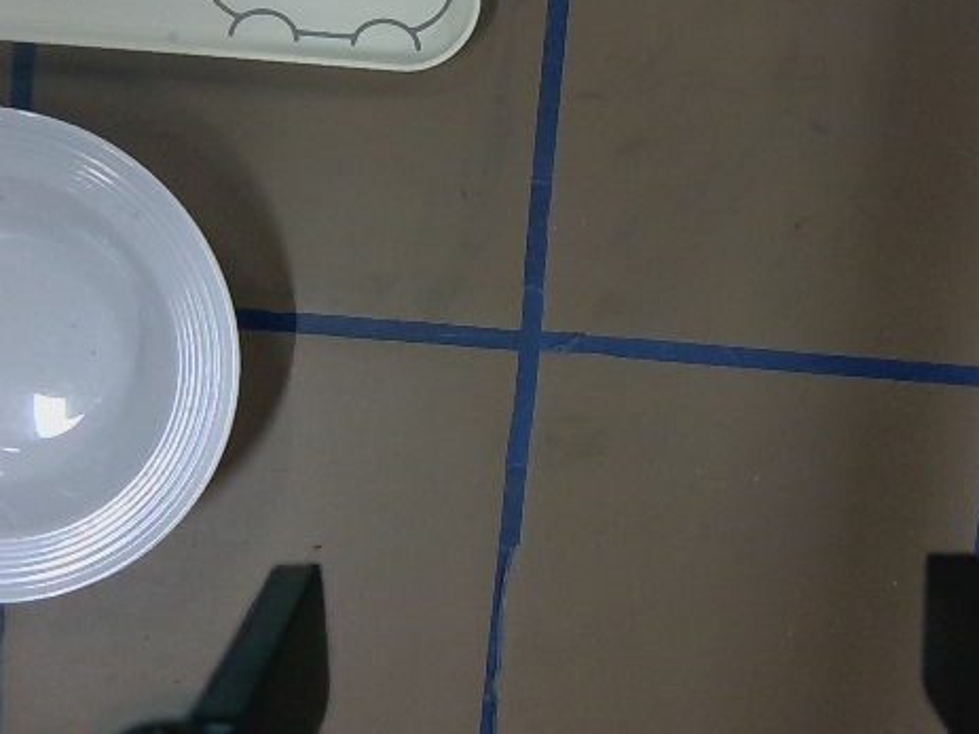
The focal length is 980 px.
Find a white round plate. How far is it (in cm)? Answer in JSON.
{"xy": [56, 362], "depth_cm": 46.1}
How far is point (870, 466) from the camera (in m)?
0.491
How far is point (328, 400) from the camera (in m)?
0.475
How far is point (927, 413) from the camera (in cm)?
49.0
